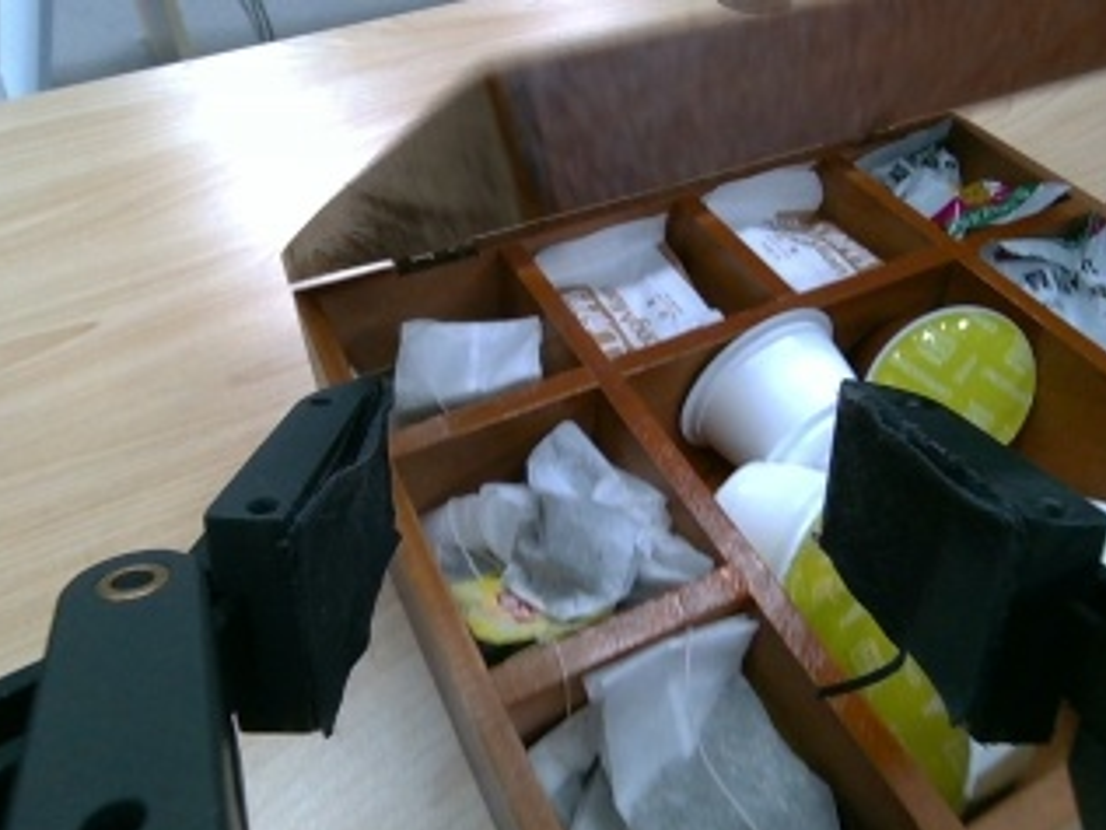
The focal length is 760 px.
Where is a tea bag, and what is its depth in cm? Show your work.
Location: (467, 358)
Endpoints: (395, 370), (539, 365)
Span in pixels = √((539 - 395)² + (370 - 365)²) = 144 px
Physical span ≈ 3.9 cm
Distance = focal length × physical span / span in pixels = 760 × 3.9 / 144 = 20.6 cm
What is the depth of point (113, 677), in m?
0.057
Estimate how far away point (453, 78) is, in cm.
40.7
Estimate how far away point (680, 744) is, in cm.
15.4
